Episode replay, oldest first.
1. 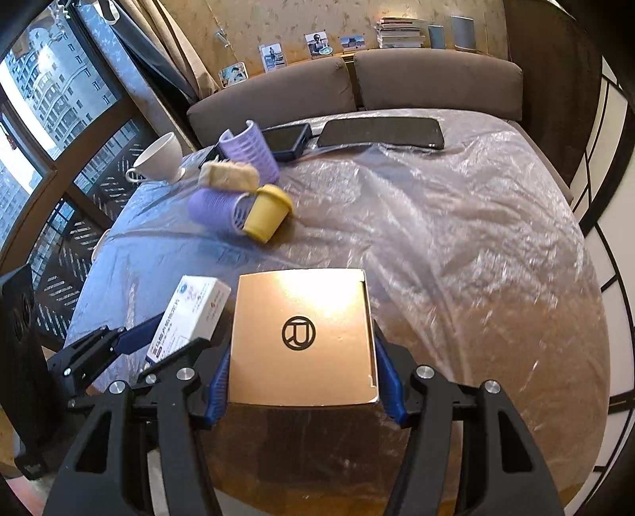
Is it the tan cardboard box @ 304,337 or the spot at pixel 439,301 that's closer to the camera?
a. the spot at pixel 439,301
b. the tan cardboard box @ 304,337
b

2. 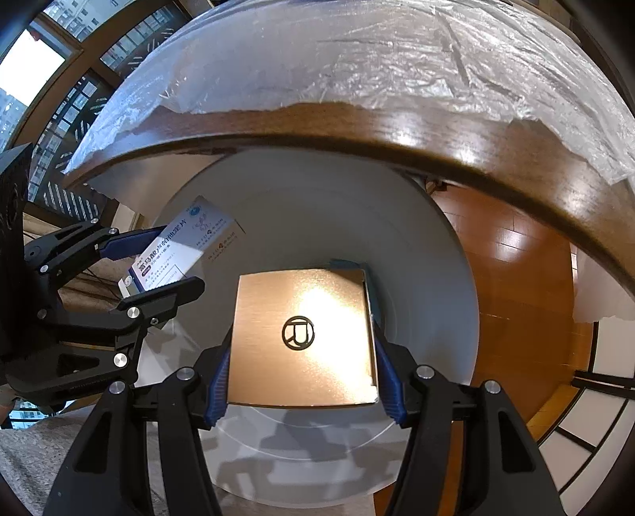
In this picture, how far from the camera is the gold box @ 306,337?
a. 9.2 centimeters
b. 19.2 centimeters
a

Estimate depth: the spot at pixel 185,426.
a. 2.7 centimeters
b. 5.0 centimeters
b

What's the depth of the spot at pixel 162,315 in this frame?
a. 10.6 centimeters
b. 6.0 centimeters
a

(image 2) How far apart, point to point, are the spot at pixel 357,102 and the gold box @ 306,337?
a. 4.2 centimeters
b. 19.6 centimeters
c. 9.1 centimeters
c

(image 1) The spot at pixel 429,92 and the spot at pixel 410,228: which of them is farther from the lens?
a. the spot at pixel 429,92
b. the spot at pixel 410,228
a

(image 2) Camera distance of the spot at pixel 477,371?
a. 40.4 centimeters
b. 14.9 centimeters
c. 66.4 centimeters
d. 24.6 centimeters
c

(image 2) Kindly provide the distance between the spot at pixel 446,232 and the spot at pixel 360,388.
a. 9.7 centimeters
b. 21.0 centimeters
a

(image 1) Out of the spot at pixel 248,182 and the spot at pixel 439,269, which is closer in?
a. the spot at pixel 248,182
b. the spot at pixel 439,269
b

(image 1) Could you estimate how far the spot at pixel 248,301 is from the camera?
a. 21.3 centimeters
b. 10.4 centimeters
b

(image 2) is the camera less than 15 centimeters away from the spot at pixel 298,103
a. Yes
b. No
a

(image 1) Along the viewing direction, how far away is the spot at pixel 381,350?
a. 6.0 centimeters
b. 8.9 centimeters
b

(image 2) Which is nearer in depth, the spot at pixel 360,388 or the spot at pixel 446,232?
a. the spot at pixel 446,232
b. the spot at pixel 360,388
b

